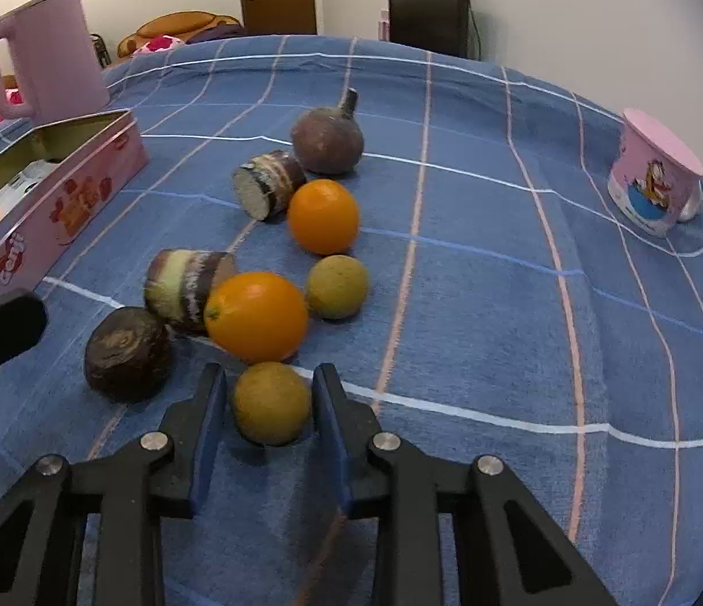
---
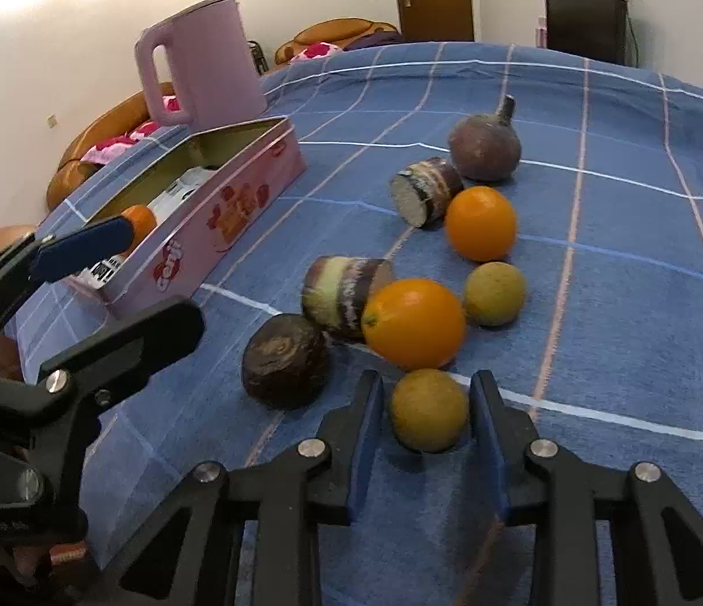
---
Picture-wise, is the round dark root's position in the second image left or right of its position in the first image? Right.
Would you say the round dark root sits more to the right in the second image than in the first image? Yes.
